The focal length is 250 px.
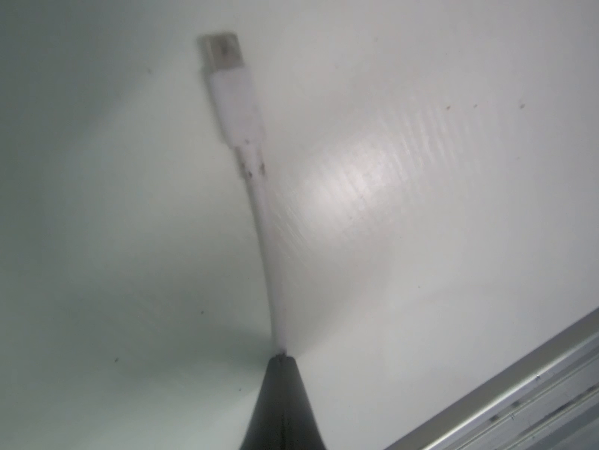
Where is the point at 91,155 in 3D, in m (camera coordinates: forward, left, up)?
(0.059, 0.052, 0.016)

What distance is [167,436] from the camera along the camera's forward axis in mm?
96

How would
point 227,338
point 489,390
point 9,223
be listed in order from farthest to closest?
point 489,390
point 227,338
point 9,223

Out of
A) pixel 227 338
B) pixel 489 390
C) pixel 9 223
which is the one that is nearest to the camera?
pixel 9 223

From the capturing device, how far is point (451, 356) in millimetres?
117

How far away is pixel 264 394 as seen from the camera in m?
0.073

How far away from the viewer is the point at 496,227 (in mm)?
96

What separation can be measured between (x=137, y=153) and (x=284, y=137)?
38 mm

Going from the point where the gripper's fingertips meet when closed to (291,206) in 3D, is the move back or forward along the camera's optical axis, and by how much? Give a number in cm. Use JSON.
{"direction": "back", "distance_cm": 2.0}

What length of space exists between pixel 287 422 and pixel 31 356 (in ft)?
0.268

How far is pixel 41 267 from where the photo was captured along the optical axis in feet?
0.212

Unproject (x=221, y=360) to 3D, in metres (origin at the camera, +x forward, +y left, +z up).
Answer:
(0.090, 0.029, -0.046)

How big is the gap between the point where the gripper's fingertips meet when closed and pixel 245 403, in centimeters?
2.3

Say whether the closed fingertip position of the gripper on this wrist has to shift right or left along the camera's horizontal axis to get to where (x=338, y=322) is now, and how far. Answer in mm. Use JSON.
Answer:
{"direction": "right", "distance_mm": 22}

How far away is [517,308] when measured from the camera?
0.379 ft

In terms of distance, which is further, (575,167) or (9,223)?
(575,167)

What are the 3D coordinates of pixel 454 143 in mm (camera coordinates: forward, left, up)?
(81, -47, 23)

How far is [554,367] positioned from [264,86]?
0.183 meters

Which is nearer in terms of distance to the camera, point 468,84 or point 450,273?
point 468,84

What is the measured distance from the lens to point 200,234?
2.84 inches

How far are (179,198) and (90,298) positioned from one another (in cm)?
4.0

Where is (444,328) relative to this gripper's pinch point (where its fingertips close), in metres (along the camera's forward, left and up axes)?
(0.014, -0.067, 0.010)

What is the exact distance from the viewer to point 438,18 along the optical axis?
2.64 inches

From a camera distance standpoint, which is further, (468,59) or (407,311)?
(407,311)

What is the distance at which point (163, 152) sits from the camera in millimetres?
62

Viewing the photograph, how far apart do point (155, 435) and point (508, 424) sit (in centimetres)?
18.0

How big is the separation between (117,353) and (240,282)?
1.85 inches
